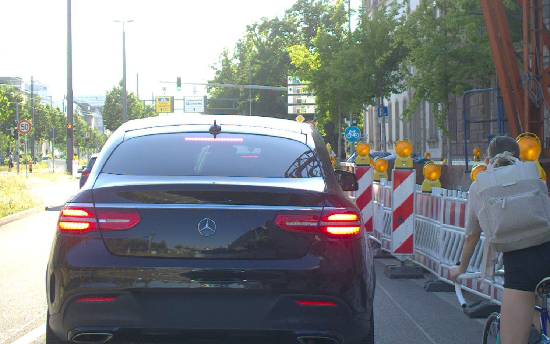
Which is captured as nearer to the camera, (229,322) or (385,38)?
(229,322)

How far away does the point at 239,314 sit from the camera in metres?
7.05

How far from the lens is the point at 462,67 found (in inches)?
1215

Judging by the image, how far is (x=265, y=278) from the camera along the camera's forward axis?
6981 millimetres

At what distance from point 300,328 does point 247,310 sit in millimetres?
312

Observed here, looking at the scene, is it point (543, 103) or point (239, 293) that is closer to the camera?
point (239, 293)

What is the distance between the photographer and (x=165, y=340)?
694cm

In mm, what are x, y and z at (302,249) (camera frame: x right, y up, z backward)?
(151, -428, -7042)

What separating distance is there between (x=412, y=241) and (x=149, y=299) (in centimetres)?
860

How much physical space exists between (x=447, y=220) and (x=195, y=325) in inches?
335

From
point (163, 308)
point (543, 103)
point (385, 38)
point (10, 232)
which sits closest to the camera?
point (163, 308)

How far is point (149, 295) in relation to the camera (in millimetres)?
6935

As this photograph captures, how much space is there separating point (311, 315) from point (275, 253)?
41 cm

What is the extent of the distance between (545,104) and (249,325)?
933 centimetres

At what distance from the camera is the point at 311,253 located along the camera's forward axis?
7009mm

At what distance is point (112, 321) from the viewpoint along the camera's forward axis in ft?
22.9

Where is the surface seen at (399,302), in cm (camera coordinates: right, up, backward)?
(127, -131, -1278)

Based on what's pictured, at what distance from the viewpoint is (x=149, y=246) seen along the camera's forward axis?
7057mm

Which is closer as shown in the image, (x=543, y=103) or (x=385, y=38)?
(x=543, y=103)

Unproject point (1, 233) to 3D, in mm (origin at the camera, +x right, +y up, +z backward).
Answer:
(-4827, -1072, -22271)

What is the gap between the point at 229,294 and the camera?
6975 mm

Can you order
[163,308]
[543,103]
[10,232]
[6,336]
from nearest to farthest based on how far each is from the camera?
[163,308] < [6,336] < [543,103] < [10,232]

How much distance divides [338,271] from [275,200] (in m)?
0.55
